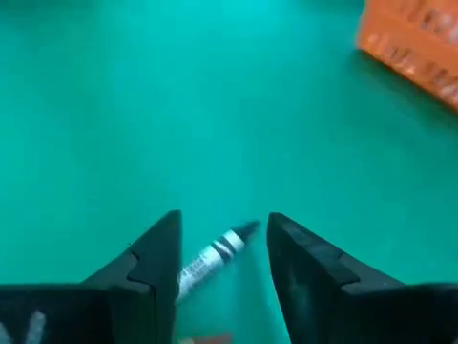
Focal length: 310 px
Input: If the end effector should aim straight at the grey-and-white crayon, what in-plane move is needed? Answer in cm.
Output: The in-plane displacement between the gripper axis and the grey-and-white crayon amounts to 0.2 centimetres to the left and 1.8 centimetres down.
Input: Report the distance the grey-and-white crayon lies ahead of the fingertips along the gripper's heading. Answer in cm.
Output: Along the gripper's pointing direction, the grey-and-white crayon lies ahead of the fingertips by 0.6 centimetres.
